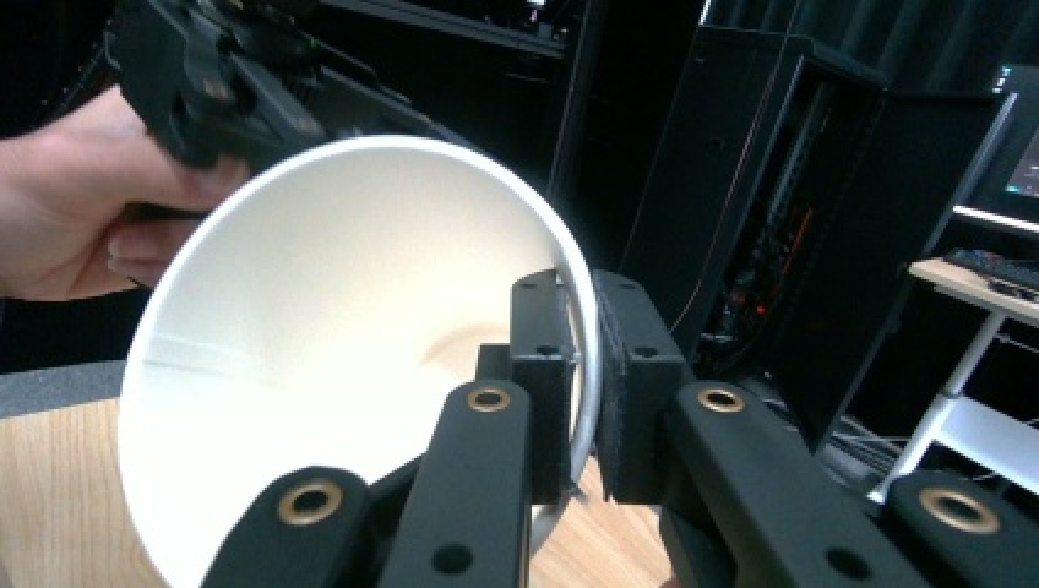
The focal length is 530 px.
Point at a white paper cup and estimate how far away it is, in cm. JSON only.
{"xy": [329, 302], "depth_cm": 12.9}
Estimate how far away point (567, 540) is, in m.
0.446
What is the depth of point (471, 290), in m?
0.139
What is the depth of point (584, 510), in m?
0.481
